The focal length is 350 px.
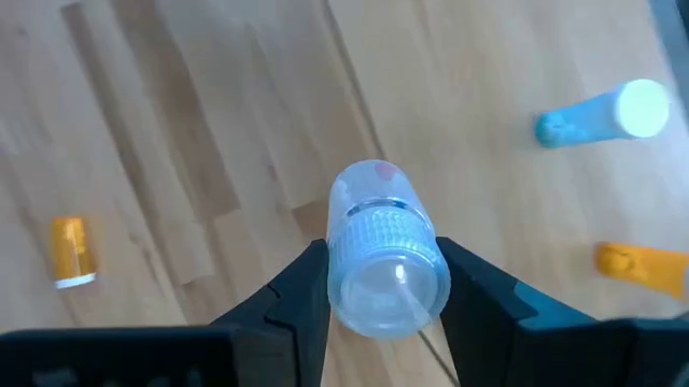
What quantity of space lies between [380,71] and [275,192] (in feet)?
0.583

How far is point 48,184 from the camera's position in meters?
0.315

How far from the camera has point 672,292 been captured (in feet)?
0.580

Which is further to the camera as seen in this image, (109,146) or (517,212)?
(109,146)

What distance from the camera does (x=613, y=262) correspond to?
0.691ft

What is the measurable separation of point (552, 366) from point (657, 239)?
9.54 inches

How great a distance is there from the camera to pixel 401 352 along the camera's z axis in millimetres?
357

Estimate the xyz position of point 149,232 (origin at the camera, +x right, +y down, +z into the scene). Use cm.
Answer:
(-19.1, 3.6, 32.6)

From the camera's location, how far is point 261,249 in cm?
33.8

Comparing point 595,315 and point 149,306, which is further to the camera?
point 149,306

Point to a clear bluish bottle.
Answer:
(383, 258)

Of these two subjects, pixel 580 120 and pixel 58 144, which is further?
pixel 58 144

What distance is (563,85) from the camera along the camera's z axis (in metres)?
0.214

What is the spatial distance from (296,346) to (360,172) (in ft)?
0.273

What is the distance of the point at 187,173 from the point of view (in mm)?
329

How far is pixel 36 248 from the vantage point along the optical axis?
314mm

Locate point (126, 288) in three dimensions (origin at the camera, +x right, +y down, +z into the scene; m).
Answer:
(-0.211, 0.089, 0.324)

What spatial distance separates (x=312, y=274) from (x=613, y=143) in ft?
0.751
